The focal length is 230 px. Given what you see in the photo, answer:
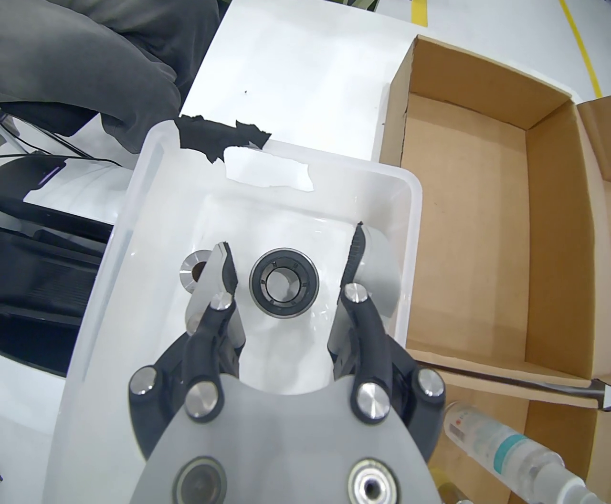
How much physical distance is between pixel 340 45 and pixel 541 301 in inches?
16.06

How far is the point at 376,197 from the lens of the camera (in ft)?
0.627

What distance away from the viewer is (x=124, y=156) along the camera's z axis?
0.803 metres

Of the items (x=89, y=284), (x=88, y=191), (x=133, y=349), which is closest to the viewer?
(x=133, y=349)

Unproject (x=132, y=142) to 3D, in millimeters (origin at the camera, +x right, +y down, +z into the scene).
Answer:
(-332, -200, 441)

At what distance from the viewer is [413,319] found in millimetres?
234

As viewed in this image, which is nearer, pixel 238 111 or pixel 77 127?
pixel 238 111

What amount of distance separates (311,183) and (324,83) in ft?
0.610

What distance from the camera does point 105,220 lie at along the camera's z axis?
45.1 centimetres

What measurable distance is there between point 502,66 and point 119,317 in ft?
1.451

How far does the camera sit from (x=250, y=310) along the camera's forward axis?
22.9 cm

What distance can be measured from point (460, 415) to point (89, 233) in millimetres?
764

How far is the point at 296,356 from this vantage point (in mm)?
223

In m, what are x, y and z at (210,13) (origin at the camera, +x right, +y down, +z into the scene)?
(-0.184, -0.480, 0.441)

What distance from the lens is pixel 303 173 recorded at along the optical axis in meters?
0.182

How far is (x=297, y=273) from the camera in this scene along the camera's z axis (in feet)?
0.591

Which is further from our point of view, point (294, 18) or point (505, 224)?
point (294, 18)
